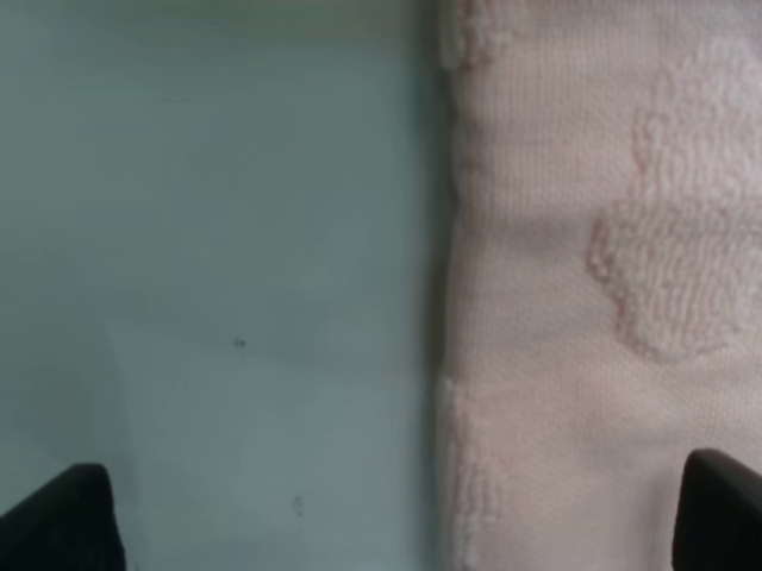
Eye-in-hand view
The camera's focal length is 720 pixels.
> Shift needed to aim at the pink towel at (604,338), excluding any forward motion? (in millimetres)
right by 34 millimeters, then up by 20 millimeters
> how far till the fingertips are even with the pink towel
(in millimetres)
7 millimeters
